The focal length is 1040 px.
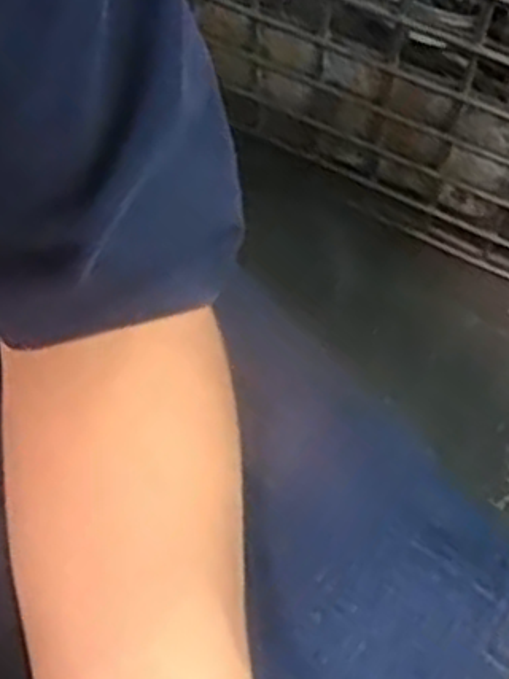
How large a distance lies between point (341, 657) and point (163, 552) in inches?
2.74

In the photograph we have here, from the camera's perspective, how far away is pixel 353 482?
1.271 ft

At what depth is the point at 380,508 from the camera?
0.378 meters

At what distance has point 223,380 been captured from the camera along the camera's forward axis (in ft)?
1.208

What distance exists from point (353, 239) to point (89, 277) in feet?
2.096

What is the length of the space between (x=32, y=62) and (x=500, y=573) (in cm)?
22.5

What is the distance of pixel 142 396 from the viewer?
35.0 cm

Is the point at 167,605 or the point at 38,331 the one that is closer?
the point at 167,605

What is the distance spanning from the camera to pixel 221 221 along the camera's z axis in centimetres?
37.5

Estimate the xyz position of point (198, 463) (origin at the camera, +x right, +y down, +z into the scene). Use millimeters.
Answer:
(-18, 39, 343)

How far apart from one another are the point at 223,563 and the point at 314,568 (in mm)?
42

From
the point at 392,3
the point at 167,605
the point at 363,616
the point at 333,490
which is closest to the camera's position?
the point at 167,605

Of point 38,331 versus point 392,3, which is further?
point 392,3

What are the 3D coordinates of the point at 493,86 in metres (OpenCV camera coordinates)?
(0.169, -0.178, 0.716)

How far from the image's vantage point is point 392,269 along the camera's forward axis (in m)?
0.943

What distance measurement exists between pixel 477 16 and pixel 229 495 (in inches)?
17.79

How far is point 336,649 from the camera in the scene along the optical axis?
13.48 inches

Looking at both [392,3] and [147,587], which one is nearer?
[147,587]

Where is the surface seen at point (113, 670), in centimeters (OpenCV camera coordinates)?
(-3.7, 8.7, 29.2)

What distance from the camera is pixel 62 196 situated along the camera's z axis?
0.309 metres

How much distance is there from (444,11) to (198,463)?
456 millimetres

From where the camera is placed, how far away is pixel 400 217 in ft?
2.678

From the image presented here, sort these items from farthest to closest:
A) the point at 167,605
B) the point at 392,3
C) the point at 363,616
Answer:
the point at 392,3
the point at 363,616
the point at 167,605
